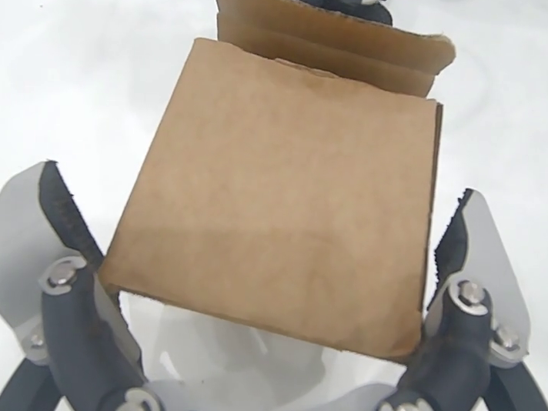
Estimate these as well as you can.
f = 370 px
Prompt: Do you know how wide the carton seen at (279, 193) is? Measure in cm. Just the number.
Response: 8.7

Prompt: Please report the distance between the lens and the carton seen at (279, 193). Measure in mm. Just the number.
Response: 108

